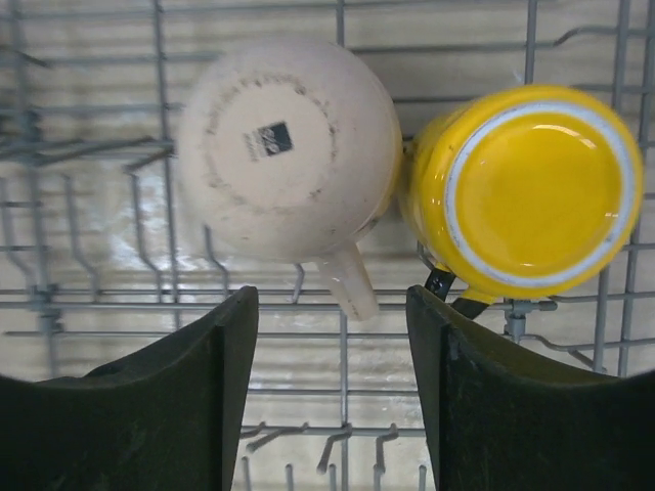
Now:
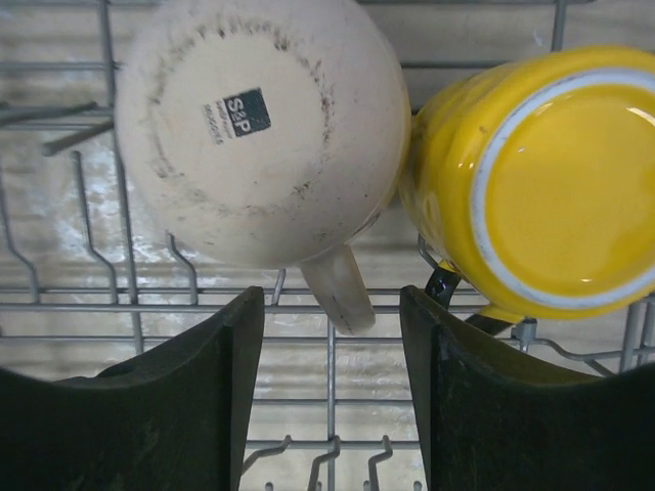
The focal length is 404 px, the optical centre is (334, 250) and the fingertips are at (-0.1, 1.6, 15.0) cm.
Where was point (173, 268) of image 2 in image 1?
[207, 275]
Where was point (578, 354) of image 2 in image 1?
[562, 345]
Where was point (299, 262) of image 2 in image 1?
[314, 256]
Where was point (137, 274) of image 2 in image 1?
[177, 280]
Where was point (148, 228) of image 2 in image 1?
[187, 241]
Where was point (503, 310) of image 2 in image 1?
[477, 291]
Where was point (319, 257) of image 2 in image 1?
[331, 250]
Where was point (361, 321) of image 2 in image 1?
[368, 308]
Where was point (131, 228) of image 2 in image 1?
[175, 240]
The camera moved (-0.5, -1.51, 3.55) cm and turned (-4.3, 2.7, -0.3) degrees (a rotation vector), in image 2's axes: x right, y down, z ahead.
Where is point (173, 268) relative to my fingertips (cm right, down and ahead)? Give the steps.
Match in image 1: (207, 275)
Lens distortion: small
Corrected for the turn = (207, 275) rotated by (4.3, -2.7, 0.3) degrees = (186, 244)
Parallax in y = 244 - 268 = -24 px
Pixels from centre = 244 - 250 = -6 px
Depth = (focal length × move down - pixels from centre × move ahead) / parallax = (404 × (-1.51) - (-6) × 3.55) / (-24) = (-610.04 - (-21.3)) / (-24) = -588.74 / (-24) = 24.5 cm
Right of the camera = (x - centre x) × depth / focal length = (173 - 334) × 24.5 / 404 = -9.8 cm
Down from the camera = (y - centre y) × depth / focal length = (268 - 250) × 24.5 / 404 = 1.1 cm
From the fingertips = (right, down, depth) - fingertips = (-9.8, 1.1, 24.5) - (-0.1, 1.6, 15.0) = (-9.7, -0.5, 9.5) cm
Between the fingers? no
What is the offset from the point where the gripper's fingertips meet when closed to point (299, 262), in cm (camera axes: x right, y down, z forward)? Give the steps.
Match in image 1: (314, 256)
Lens distortion: small
Corrected for the turn = (314, 256) rotated by (4.3, -2.7, 0.3) degrees = (295, 225)
Parallax in y = 225 - 262 = -37 px
Pixels from centre = 225 - 250 = -25 px
Depth = (focal length × move down - pixels from centre × move ahead) / parallax = (404 × (-1.51) - (-25) × 3.55) / (-37) = (-610.04 - (-88.75)) / (-37) = -521.29 / (-37) = 14.1 cm
Right of the camera = (x - centre x) × depth / focal length = (299 - 334) × 14.1 / 404 = -1.2 cm
Down from the camera = (y - centre y) × depth / focal length = (262 - 250) × 14.1 / 404 = 0.4 cm
From the fingertips = (right, down, depth) - fingertips = (-1.2, 0.4, 14.1) - (-0.1, 1.6, 15.0) = (-1.1, -1.2, -0.9) cm
Between the fingers? maybe
